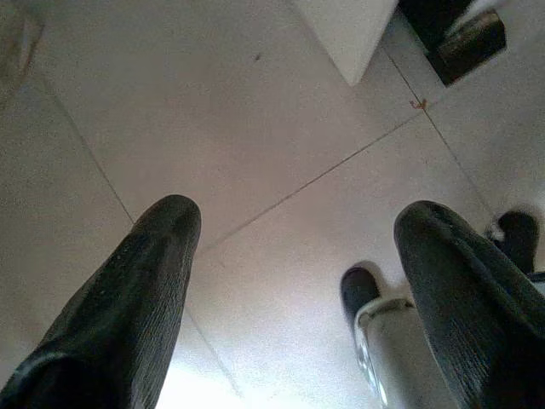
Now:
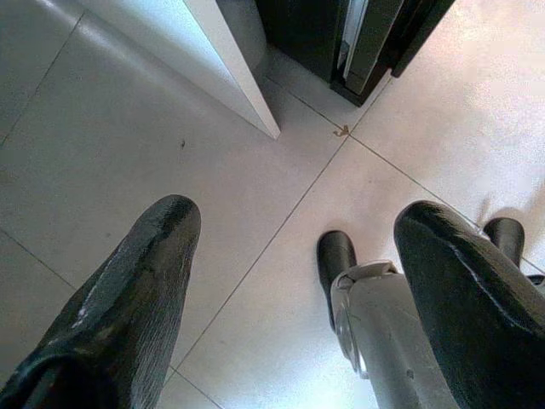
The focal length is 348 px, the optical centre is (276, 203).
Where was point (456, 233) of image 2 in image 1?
on the gripper
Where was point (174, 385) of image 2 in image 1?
hidden
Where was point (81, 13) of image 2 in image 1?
out of view
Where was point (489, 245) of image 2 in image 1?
on the gripper
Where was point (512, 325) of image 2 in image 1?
on the gripper
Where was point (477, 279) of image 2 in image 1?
on the gripper
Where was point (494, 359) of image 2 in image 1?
on the gripper
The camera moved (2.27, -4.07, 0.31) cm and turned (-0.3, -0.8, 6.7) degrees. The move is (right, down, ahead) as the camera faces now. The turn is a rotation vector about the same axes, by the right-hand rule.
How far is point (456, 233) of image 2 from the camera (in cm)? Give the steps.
Match in image 1: it moves with the camera, so can't triangulate
Depth ≈ 7.7 cm
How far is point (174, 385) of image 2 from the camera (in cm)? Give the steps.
Match in image 1: hidden, so can't triangulate
Depth ≈ 67.4 cm
